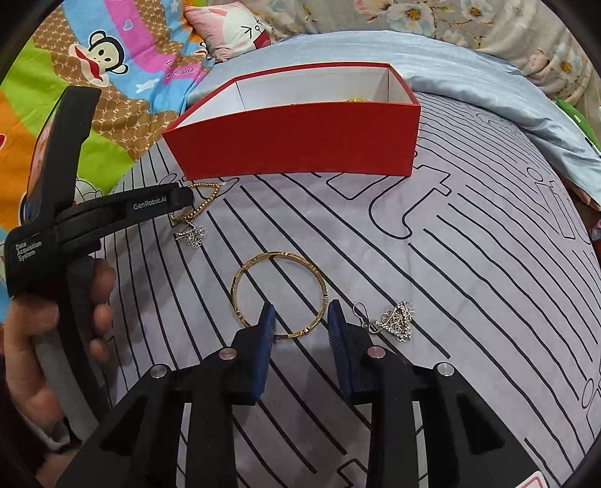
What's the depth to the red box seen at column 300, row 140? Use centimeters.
16.7 cm.

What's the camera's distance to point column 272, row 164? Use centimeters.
Somewhere near 19.2 cm.

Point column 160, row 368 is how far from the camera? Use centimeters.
I'd say 6.3 cm.

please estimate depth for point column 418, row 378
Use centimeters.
Somewhere near 6.5 cm.

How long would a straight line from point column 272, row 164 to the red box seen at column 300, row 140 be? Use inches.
About 1.4 in, straight-line.

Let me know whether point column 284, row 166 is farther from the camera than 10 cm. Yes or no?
Yes

